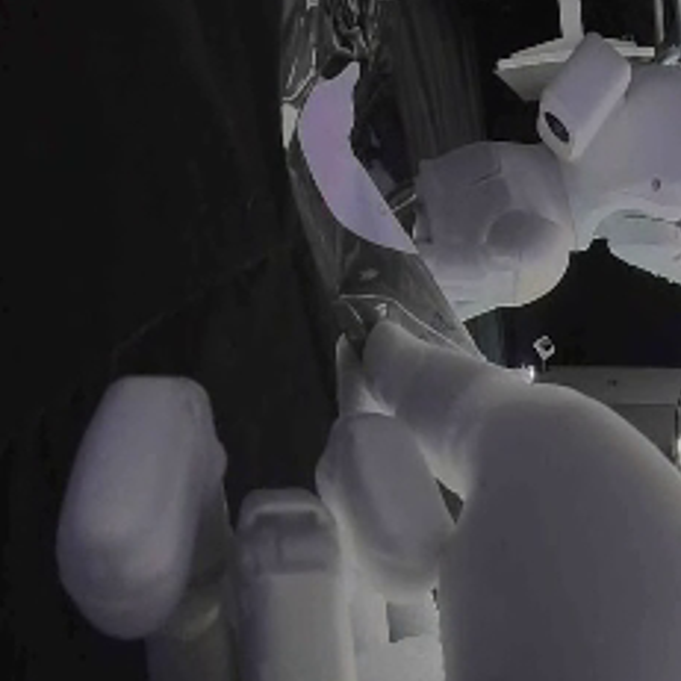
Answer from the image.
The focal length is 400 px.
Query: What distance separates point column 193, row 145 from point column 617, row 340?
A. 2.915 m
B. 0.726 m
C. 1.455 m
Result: A. 2.915 m
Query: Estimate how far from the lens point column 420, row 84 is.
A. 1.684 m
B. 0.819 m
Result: A. 1.684 m
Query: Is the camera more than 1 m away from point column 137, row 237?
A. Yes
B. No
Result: B. No
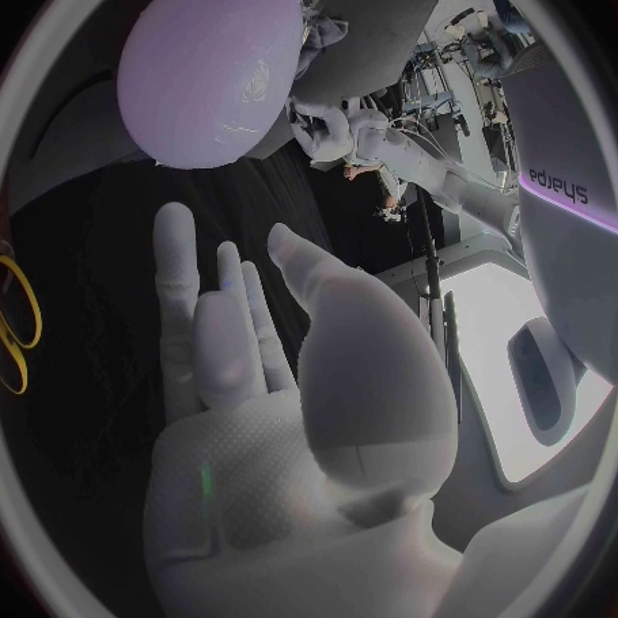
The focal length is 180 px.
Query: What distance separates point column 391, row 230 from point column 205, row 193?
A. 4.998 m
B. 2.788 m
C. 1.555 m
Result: B. 2.788 m
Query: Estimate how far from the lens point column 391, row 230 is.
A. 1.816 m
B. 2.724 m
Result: B. 2.724 m
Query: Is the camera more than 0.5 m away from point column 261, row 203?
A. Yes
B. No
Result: A. Yes
